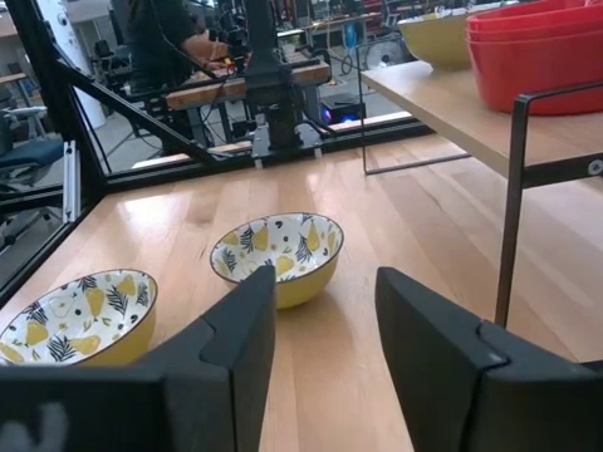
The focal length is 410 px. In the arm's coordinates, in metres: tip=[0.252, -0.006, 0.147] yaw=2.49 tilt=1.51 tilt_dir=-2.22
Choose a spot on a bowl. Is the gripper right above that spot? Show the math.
Bowl: at (84, 327)
Where the gripper would land: below the image
Offset right in the image: about -0.218 m
Offset up in the image: about 0.206 m
Image right, in the arm's axes = (cos(yaw), sin(yaw)) = (cos(2.49), sin(2.49)) = (-0.795, 0.606)
Image up, in the arm's axes = (-sin(yaw), cos(yaw)) = (-0.606, -0.795)
Move = offset right * image right + offset up * image up = -0.218 * (-0.795, 0.606) + 0.206 * (-0.606, -0.795) = (0.048, -0.296) m
Goal = tip + move = (0.252, -0.006) + (0.048, -0.296) = (0.300, -0.302) m
Length of the move = sqrt(0.048^2 + (-0.296)^2) = 0.300 m
Lined up (within 0.02 m)? 0.300 >= 0.02, so no
